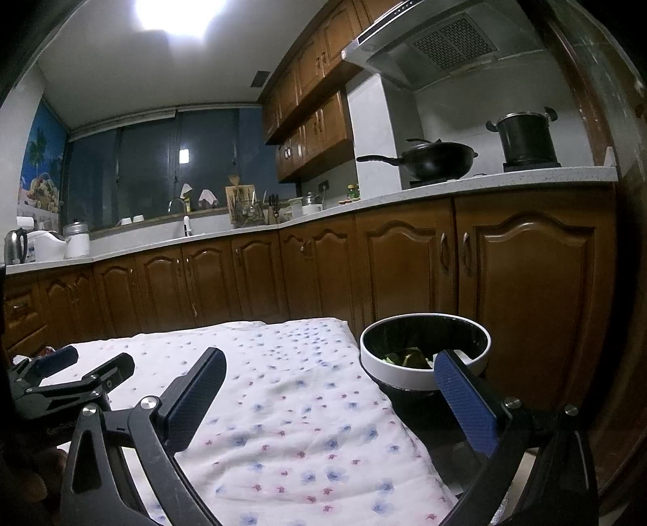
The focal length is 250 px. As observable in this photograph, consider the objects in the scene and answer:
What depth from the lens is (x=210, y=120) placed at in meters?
1.985

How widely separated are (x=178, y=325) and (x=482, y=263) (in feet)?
5.633

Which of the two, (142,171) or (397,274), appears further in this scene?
(142,171)

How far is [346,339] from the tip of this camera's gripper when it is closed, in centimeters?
32.0

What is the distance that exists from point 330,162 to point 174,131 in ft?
5.482

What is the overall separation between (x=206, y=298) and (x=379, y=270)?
1.208 m

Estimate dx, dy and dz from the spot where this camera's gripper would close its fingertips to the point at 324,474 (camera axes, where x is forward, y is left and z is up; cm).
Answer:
(3.1, 0.6, -12.6)

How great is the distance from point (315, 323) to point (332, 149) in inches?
54.64

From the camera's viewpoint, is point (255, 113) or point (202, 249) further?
point (255, 113)

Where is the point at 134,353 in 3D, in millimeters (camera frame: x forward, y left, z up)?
(413, 437, -168)

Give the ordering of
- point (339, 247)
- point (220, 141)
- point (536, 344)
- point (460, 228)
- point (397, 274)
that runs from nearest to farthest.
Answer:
1. point (536, 344)
2. point (460, 228)
3. point (397, 274)
4. point (339, 247)
5. point (220, 141)

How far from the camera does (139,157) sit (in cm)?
169.1

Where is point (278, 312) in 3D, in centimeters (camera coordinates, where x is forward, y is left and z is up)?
(181.6, 38.0, -25.4)

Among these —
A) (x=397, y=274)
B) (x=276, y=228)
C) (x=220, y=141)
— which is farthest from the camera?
(x=220, y=141)

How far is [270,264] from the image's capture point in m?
1.757

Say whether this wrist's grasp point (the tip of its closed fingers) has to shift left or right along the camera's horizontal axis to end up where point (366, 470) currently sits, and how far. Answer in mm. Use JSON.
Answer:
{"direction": "right", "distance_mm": 30}

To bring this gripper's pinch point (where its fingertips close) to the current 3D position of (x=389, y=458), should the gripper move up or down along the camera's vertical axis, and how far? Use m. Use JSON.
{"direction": "down", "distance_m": 0.118}

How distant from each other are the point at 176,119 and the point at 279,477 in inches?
113.10

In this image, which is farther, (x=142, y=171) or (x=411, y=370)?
(x=142, y=171)

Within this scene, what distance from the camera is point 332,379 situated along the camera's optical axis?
1.016ft

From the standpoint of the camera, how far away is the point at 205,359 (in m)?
0.093

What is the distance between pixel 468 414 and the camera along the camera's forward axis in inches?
2.82

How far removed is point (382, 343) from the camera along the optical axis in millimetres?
418

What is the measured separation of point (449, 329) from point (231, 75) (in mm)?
2520

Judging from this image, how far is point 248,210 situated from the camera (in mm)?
1977

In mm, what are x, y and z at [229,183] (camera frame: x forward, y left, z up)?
(2141, 968, 918)

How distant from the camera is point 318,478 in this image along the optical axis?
15.6 cm
